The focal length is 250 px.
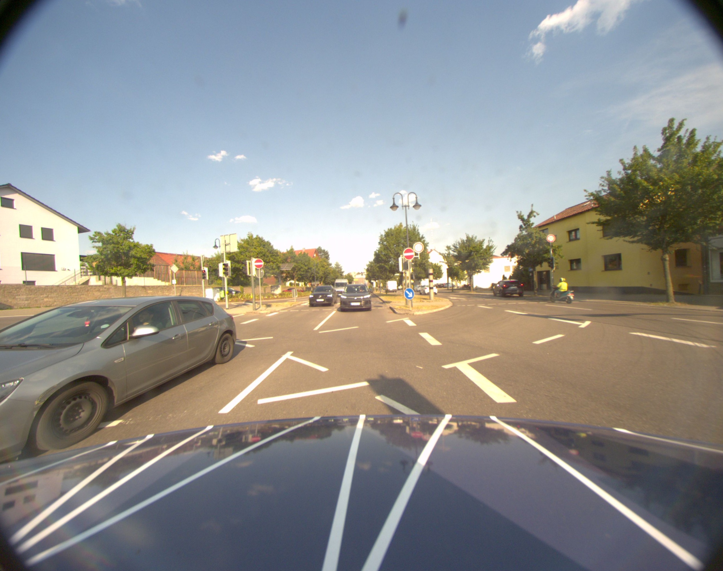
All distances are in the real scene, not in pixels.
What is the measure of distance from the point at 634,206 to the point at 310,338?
1762 centimetres

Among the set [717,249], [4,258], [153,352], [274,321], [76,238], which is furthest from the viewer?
[76,238]

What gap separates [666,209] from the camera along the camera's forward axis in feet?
38.9

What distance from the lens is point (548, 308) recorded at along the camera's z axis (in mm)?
14598

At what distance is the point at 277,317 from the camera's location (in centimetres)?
1402

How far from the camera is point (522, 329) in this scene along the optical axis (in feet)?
28.6

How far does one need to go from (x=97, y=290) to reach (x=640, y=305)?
46.3m

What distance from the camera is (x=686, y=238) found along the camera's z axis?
1191cm

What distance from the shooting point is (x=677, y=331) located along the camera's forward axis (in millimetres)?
7582

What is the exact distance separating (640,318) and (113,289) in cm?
4381

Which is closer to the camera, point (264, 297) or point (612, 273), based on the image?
point (612, 273)

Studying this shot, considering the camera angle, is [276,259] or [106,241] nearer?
[106,241]

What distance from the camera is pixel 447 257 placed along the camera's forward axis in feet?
146

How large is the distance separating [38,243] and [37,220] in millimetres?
2432

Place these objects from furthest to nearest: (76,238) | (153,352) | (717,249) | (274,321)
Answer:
(76,238), (717,249), (274,321), (153,352)

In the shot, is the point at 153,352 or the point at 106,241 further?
the point at 106,241

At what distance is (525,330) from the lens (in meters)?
8.55

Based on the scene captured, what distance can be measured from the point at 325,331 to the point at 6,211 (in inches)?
1505

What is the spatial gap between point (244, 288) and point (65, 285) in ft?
79.0

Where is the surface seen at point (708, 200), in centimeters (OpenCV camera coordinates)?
(1449, -367, 1064)

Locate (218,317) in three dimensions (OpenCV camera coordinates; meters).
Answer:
(-3.05, 0.61, 5.36)

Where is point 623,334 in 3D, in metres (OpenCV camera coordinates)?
(7.56, 1.35, 7.36)

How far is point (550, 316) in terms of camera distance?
11.6 meters
